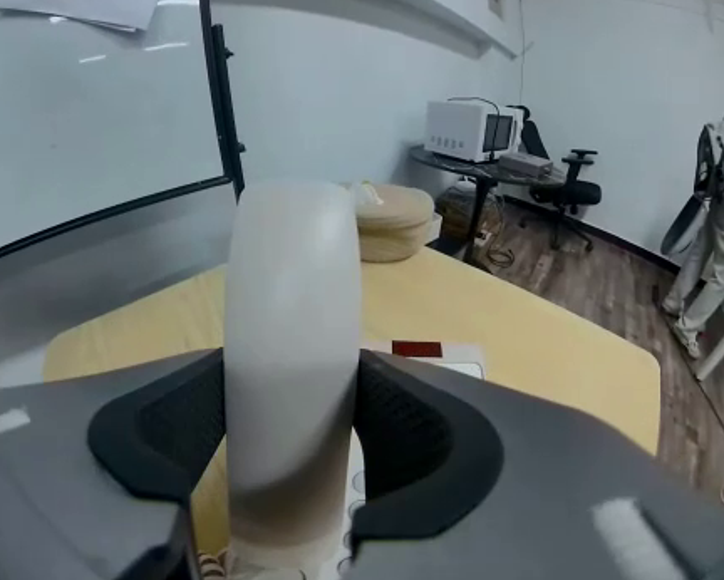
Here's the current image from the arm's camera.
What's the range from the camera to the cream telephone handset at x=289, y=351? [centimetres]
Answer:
7.9 centimeters
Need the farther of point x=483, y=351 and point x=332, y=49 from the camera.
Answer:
Point x=332, y=49
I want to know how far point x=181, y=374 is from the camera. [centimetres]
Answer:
6.2 centimeters
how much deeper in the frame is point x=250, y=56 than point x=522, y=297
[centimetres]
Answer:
17.6 centimeters
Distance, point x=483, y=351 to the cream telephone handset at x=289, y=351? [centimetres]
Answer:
27.3 centimeters
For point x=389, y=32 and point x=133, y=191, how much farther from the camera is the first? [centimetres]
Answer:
51.3 centimeters
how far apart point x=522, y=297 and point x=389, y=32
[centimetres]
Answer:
128.2 centimeters
